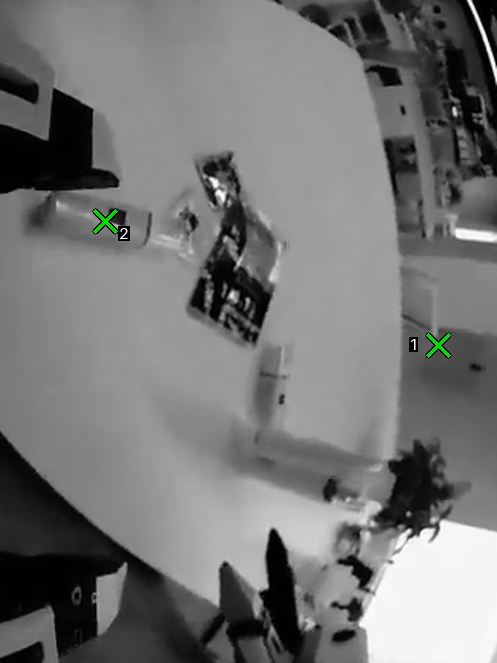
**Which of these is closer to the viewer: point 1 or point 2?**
Point 2

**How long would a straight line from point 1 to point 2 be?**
364.2 centimetres

